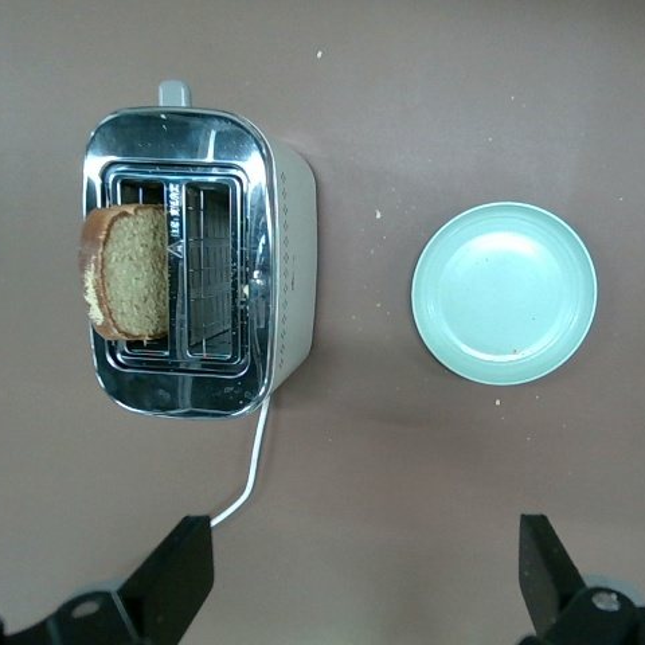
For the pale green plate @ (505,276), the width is 7.8 in.
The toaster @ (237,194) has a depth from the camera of 15.6 in.
